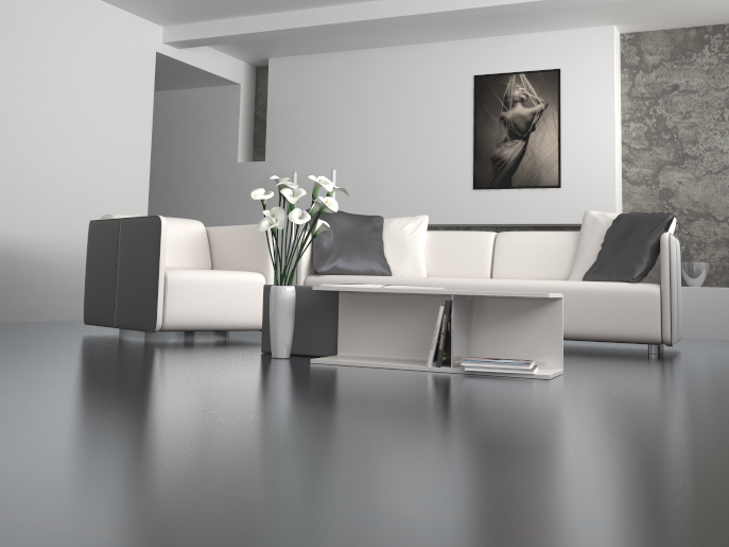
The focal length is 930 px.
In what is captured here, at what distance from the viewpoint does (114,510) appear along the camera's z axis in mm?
1345

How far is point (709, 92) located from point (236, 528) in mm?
7192

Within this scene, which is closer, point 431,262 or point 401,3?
point 431,262

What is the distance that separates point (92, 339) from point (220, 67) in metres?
4.41

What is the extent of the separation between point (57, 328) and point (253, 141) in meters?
3.94

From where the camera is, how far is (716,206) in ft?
24.8

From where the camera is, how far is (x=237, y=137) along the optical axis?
9.05 m

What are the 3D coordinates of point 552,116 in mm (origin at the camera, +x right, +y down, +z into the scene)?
(1567, -1313, 7807)

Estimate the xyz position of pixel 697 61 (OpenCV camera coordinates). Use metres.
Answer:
(2.71, -1.73, 7.62)

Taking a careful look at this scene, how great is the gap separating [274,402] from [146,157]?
18.0ft

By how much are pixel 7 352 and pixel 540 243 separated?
134 inches

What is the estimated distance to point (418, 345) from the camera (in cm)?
403

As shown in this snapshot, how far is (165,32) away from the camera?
7.83 metres

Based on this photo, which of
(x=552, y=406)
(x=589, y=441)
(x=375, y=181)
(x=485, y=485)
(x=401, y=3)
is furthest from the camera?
(x=375, y=181)

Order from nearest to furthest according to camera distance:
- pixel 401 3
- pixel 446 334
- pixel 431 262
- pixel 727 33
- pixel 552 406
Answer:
pixel 552 406 < pixel 446 334 < pixel 431 262 < pixel 401 3 < pixel 727 33

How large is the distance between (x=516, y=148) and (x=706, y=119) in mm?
1509

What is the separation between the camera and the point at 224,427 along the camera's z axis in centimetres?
213

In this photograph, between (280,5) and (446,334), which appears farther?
(280,5)

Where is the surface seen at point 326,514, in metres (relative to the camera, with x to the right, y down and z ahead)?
(-0.06, 0.34, 1.38)

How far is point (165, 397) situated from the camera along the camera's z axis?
261 centimetres

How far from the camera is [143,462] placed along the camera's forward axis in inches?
66.7

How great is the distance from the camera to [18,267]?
6.43 metres

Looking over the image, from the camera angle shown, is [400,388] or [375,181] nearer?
[400,388]
